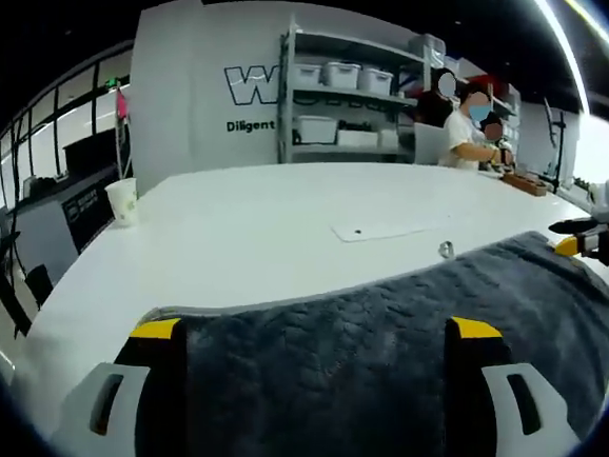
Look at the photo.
closer to camera: the spot at <303, 133> or the white worktop at <268, 237>? Use a full sentence.
Answer: The spot at <303, 133> and the white worktop at <268, 237> differ in depth, and the closer of them is the white worktop at <268, 237>.
closer to camera: the grey lettered wall at <204, 88> or the grey towel at <331, 362>? Use a full sentence.
Answer: The grey lettered wall at <204, 88> and the grey towel at <331, 362> differ in depth, and the closer of them is the grey towel.
closer to camera: the spot at <399, 270> or the spot at <145, 183>? Use a full sentence.
Answer: The spot at <399, 270> and the spot at <145, 183> differ in depth, and the closer of them is the spot at <399, 270>.
